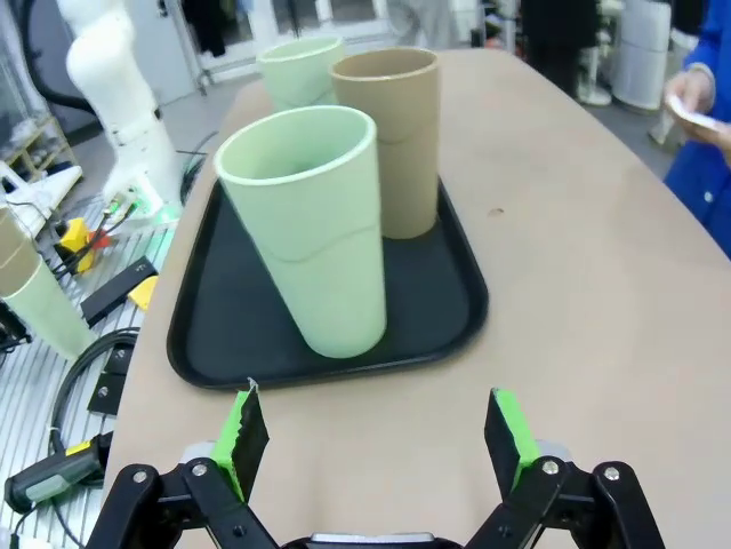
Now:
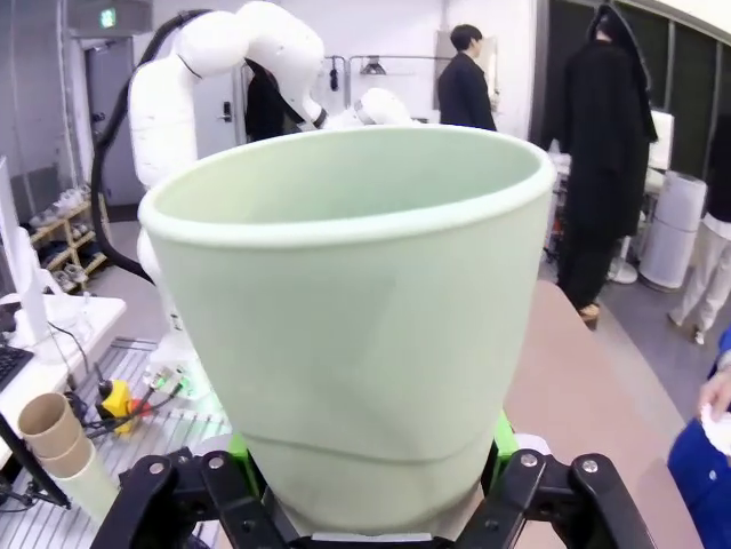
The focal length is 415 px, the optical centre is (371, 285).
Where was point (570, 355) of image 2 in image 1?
[525, 90]
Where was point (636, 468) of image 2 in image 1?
[617, 168]
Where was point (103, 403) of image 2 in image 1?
[61, 240]
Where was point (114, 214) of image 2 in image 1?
[73, 138]
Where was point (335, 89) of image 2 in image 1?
out of view
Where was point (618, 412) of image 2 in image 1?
[586, 127]
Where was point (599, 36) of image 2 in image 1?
out of view
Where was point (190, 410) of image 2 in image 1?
[147, 227]
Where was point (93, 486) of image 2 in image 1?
[44, 301]
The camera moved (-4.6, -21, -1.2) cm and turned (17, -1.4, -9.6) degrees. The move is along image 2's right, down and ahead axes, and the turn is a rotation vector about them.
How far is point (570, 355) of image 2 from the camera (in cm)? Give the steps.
Same point in image 1: (525, 90)
Lens distortion: too large to triangulate
Estimated depth: about 67.5 cm
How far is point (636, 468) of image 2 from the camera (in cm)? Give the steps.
Same point in image 1: (617, 168)
Lens distortion: too large to triangulate
Estimated depth: about 44.9 cm
